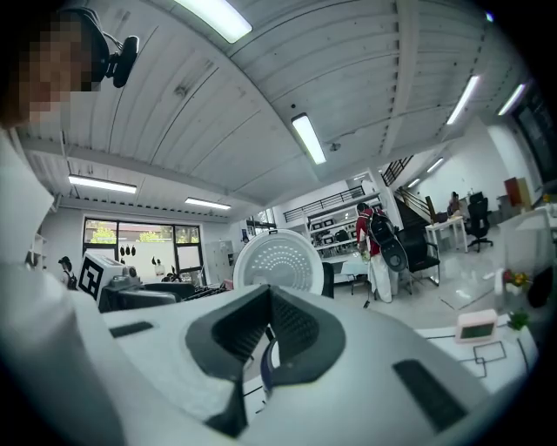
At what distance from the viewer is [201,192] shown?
292.9 centimetres

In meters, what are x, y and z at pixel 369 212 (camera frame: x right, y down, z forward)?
(1.433, -0.139, 1.656)

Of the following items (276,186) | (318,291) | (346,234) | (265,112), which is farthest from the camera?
(276,186)

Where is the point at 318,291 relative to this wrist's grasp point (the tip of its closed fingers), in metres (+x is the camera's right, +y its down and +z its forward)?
(0.147, 0.152, 0.248)

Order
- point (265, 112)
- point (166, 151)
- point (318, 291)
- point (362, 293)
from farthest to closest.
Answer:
point (362, 293), point (166, 151), point (265, 112), point (318, 291)

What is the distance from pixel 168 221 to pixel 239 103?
3907 millimetres

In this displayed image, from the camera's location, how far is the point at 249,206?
178.22 inches

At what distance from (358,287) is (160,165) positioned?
14.470 ft

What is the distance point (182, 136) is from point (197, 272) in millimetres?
4125

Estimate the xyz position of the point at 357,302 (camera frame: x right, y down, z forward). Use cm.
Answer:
(145.1, 135.1, 178.2)

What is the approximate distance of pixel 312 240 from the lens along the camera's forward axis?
3.284m

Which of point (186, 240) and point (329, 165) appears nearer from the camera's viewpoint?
point (329, 165)

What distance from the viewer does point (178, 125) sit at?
1.243m

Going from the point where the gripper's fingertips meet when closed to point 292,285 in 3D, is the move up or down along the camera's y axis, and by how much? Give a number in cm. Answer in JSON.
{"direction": "down", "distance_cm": 13.1}

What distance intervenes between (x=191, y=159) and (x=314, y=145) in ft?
6.548

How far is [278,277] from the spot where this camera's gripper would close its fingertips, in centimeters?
26.7

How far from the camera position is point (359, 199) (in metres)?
2.827

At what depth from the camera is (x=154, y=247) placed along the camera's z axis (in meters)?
3.090

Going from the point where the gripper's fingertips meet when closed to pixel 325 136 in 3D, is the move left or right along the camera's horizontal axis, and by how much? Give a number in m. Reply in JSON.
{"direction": "right", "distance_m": 0.982}

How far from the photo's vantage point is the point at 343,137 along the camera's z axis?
205.2 cm

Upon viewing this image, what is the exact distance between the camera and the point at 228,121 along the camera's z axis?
1.433 m

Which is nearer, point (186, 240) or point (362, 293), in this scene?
point (362, 293)

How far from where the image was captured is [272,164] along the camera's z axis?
255.6cm

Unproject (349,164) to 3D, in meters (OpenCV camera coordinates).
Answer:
(2.080, -1.549, 3.030)

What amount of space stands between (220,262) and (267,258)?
14.014ft

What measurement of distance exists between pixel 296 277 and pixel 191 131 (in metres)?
2.065
